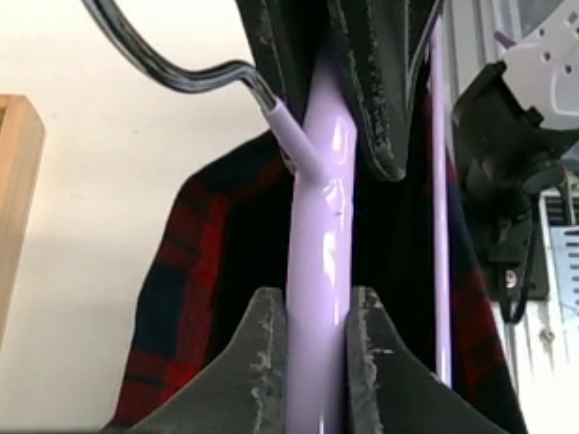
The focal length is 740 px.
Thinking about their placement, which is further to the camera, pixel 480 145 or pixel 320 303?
pixel 480 145

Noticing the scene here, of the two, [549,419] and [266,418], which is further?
[549,419]

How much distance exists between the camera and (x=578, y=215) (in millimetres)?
647

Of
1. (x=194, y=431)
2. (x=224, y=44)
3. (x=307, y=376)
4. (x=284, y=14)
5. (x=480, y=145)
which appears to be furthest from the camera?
(x=224, y=44)

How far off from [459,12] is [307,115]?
2.216 feet

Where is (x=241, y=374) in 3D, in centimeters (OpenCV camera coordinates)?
(-0.6, 2.1, 10.1)

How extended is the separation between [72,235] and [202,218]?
301 millimetres

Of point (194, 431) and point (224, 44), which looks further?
point (224, 44)

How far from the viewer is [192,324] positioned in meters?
0.357

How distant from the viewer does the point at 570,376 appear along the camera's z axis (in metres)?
0.580

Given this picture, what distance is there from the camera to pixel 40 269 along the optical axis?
63.3 centimetres

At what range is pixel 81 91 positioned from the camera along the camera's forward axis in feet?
2.387

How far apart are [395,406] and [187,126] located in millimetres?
634

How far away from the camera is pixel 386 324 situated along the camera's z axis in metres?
0.124

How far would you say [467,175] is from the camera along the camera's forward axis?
0.591m

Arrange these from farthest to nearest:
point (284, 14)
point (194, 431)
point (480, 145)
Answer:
point (480, 145) > point (284, 14) > point (194, 431)

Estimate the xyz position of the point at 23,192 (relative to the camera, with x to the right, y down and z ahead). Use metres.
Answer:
(-0.225, -0.022, 0.649)

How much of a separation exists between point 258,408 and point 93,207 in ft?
1.960

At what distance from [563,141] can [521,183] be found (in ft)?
0.163

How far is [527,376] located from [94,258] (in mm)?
364

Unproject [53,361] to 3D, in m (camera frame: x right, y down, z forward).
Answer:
(-0.183, 0.112, 0.593)

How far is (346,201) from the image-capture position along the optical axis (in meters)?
0.139

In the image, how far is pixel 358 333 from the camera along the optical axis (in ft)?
0.392
